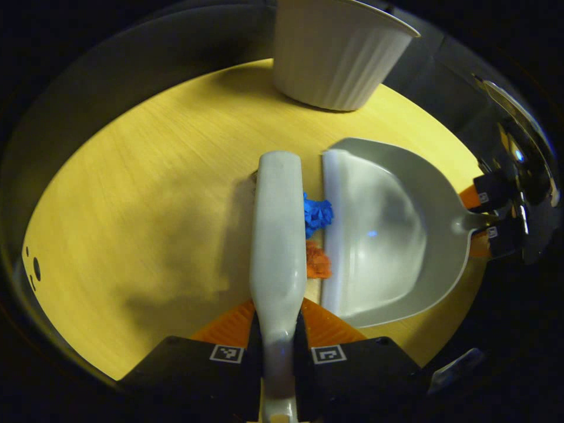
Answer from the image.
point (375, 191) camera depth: 201 mm
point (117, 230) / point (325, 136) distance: 292 mm
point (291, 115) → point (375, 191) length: 160 mm
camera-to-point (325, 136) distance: 225 mm
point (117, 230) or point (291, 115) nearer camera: point (117, 230)
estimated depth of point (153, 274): 150 mm
